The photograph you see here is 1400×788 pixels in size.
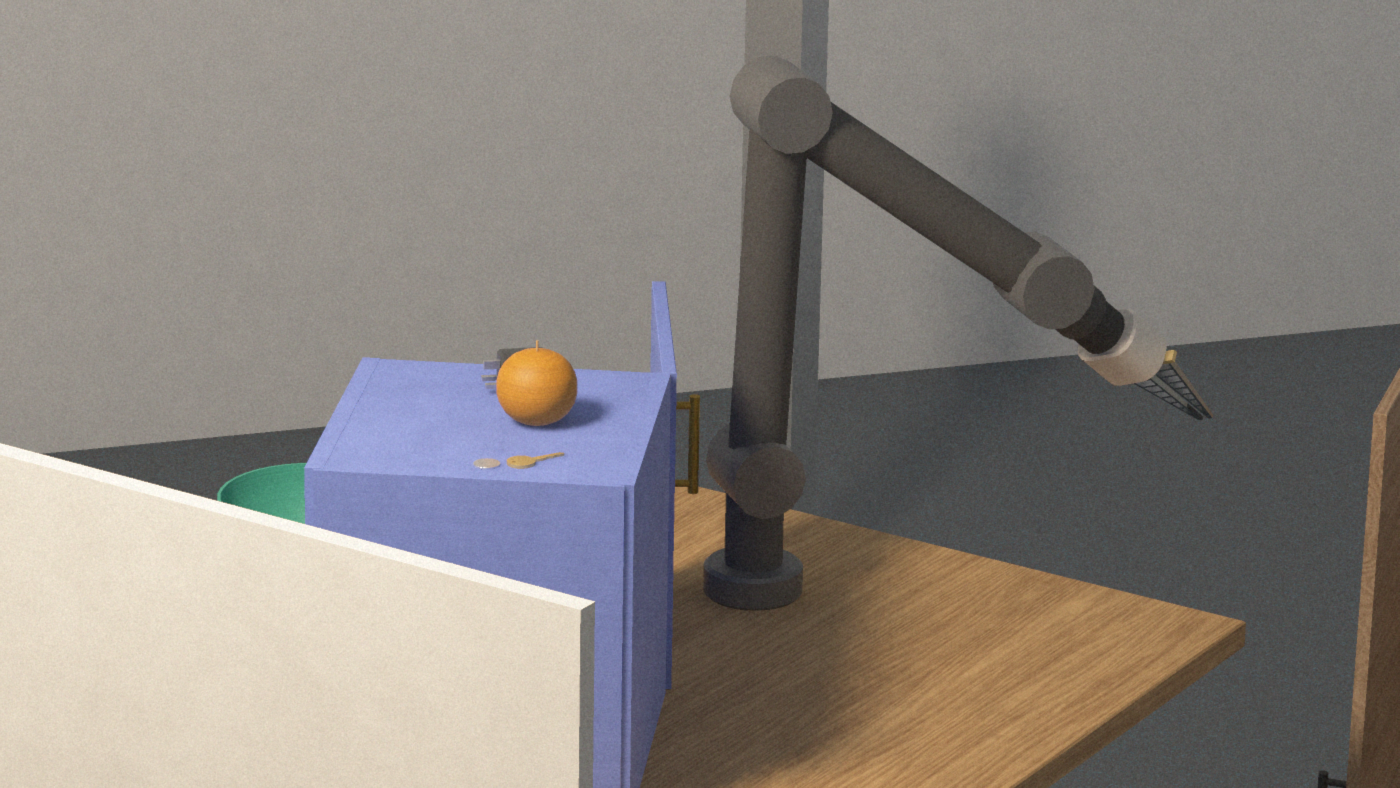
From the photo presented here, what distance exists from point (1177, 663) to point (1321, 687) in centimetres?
200.0

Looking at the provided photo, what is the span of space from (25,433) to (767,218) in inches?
117.37

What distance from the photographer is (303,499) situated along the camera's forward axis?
467.4 cm

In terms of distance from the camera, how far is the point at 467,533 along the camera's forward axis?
396.6 centimetres

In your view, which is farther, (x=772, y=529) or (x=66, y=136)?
(x=66, y=136)

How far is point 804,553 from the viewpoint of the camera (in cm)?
468.4

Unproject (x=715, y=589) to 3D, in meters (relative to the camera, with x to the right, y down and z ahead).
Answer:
(0.016, 0.200, 4.540)

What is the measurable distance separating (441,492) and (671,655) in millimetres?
451

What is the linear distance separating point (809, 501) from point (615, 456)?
2.553 meters

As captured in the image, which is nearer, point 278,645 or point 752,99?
point 278,645

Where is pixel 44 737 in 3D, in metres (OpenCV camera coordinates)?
(-0.555, 0.291, 3.764)

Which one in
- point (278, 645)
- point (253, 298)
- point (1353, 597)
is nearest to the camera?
point (278, 645)

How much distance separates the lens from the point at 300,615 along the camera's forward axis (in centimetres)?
356.5

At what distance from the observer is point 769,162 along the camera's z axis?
4.397 meters

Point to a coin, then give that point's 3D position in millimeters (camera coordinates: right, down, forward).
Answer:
(486,463), at (-191, 62, 3979)

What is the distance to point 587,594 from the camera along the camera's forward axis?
3.974 meters

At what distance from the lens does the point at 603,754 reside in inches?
158.47

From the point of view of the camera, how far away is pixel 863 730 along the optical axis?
425.6 centimetres
